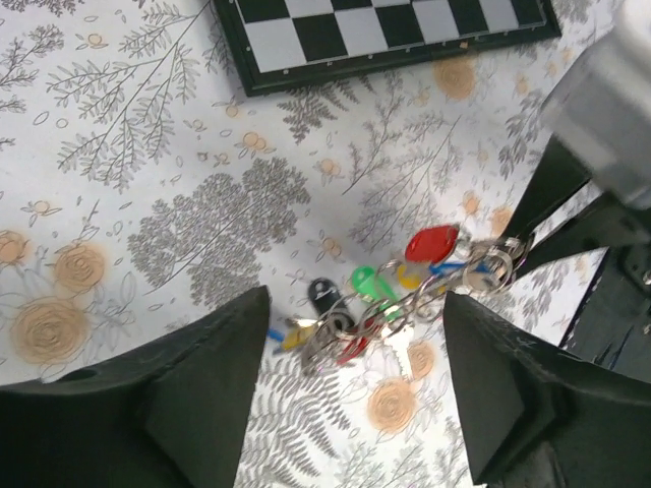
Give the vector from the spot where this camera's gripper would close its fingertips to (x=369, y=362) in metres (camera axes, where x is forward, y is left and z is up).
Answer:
(0.186, -0.025, -0.071)

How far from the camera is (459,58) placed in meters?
0.392

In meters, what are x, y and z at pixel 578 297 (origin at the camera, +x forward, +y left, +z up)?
(0.404, -0.245, -0.052)

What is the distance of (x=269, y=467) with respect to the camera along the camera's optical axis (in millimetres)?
305

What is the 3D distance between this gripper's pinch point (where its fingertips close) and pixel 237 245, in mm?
183

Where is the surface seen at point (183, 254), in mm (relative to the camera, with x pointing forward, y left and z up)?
(305, 96, -7)

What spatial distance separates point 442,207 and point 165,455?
12.80 inches

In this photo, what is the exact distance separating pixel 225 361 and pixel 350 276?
0.756 ft

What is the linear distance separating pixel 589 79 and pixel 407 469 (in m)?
0.317

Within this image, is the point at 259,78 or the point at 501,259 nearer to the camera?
the point at 501,259

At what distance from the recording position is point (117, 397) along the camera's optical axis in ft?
0.215

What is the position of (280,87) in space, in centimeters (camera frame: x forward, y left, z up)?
(31.8, 3.2, 11.2)

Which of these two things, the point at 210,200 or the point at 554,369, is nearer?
the point at 554,369

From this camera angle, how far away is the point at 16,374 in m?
0.270

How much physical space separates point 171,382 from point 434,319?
300mm

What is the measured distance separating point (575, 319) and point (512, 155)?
0.556 ft

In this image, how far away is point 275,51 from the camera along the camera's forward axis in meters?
0.318

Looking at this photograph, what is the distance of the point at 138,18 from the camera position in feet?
1.028

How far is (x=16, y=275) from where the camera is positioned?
0.905ft

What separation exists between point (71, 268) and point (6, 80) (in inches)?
4.86

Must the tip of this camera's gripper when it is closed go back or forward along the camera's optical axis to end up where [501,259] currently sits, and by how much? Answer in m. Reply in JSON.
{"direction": "forward", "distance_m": 0.071}

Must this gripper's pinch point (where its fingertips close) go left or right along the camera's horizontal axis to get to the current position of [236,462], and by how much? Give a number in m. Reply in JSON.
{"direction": "left", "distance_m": 0.035}

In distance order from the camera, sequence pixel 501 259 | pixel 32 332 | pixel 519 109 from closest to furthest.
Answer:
pixel 501 259
pixel 32 332
pixel 519 109

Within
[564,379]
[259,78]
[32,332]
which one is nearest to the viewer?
[564,379]

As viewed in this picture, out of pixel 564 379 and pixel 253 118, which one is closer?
pixel 564 379

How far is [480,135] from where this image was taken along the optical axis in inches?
15.35

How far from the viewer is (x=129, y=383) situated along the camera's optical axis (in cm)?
7.4
